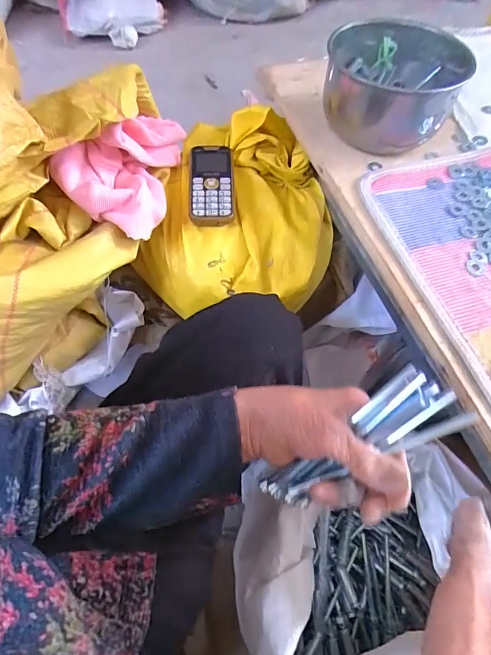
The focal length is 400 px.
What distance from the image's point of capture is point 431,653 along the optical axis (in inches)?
8.00

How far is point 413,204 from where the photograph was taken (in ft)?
1.48

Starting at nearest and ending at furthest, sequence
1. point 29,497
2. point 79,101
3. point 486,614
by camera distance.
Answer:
point 486,614, point 29,497, point 79,101

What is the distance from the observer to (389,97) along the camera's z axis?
466 millimetres

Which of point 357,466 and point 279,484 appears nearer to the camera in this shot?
point 357,466

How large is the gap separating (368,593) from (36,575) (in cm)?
38.2

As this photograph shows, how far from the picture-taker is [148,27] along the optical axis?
1.49m

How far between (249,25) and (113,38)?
666 mm

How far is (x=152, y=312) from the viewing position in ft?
1.87

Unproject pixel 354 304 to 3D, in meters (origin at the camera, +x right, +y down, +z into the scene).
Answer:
(0.161, -0.034, 0.586)

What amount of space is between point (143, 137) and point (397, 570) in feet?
2.00

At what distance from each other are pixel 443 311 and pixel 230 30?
1793 millimetres

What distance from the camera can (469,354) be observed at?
0.35 m

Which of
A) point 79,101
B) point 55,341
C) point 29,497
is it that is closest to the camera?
point 29,497

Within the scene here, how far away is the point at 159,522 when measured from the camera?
335 mm

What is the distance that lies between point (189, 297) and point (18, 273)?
19.8cm

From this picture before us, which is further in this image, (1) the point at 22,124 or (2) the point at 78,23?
(2) the point at 78,23

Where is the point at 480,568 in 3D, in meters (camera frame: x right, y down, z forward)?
(0.128, 0.132, 0.219)

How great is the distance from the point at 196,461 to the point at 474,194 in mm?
433

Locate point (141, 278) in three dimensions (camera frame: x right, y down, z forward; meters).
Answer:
(-0.144, -0.069, 0.550)

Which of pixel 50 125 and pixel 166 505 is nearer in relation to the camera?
pixel 166 505

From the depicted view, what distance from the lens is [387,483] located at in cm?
26.9

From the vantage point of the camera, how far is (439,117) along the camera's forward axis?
474 mm
